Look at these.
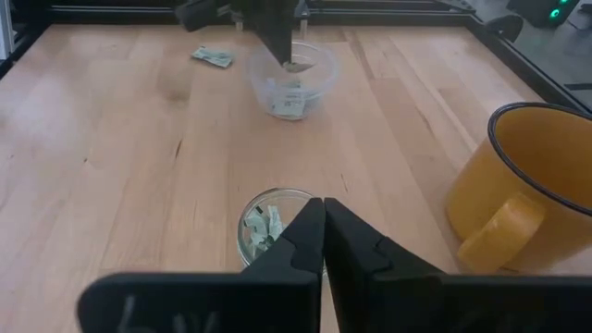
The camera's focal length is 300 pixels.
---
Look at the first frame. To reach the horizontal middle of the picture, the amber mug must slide left.
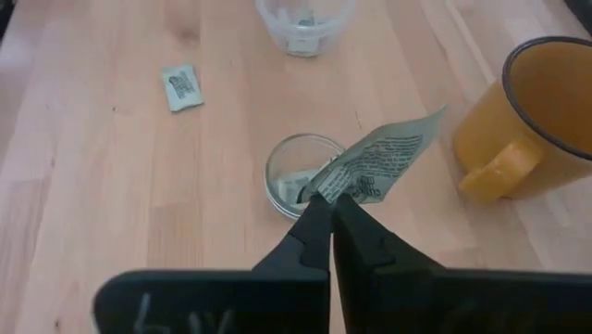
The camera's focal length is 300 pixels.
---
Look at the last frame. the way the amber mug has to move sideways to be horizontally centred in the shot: left.
